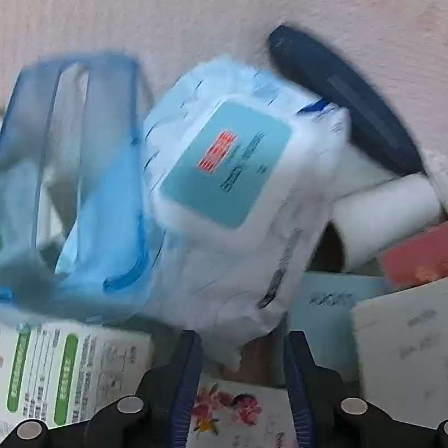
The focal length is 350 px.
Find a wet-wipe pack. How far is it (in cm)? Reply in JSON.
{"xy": [221, 286], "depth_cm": 13.8}
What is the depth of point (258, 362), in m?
0.16
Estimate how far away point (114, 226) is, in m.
0.14
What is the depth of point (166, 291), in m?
0.13
